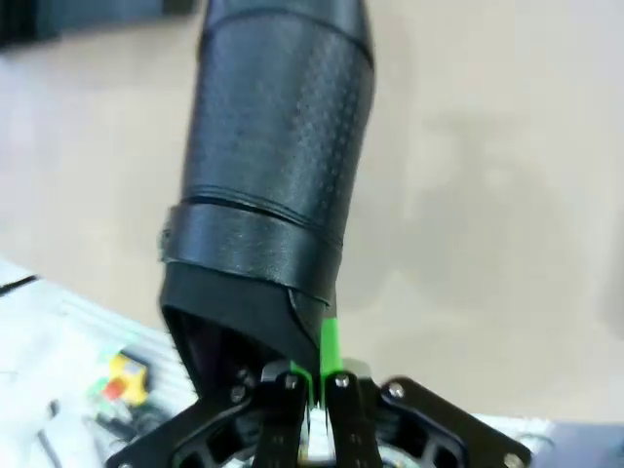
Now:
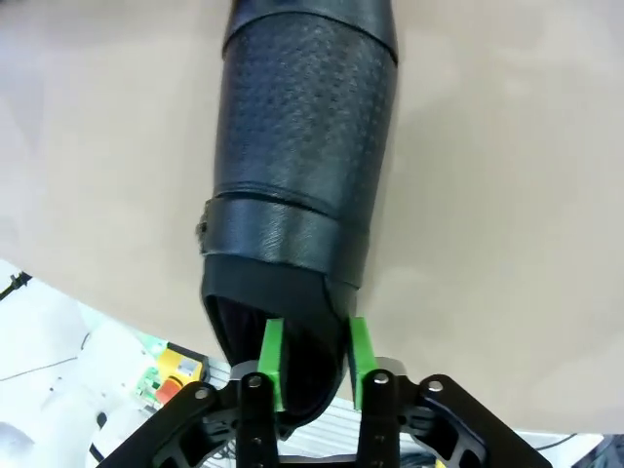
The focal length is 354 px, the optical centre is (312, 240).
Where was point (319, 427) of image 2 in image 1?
hidden
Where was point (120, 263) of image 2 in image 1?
[88, 242]
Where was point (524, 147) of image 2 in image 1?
hidden
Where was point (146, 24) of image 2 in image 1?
[126, 81]
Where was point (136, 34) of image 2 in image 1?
[120, 86]
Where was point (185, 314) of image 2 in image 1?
[126, 280]
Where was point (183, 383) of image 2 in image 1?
[127, 383]
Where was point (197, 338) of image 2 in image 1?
[133, 303]
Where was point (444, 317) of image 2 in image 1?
hidden
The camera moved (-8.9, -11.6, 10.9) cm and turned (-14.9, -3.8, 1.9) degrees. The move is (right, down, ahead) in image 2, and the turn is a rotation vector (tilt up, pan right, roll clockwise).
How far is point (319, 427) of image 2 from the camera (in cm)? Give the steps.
Same point in image 1: hidden, so can't triangulate
Estimated depth: about 59.7 cm
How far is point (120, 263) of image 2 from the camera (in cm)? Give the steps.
Same point in image 1: (88, 242)
Lens distortion: too large to triangulate
Estimated depth: about 29.6 cm
